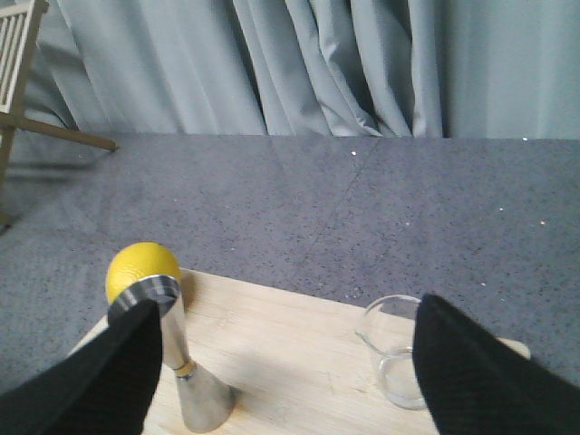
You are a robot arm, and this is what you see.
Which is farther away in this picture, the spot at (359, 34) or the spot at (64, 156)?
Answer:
spot at (64, 156)
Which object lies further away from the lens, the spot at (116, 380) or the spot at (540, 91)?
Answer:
spot at (540, 91)
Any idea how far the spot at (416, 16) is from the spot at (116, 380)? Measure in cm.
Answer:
53.7
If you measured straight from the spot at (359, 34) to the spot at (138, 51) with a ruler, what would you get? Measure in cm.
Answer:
41.4
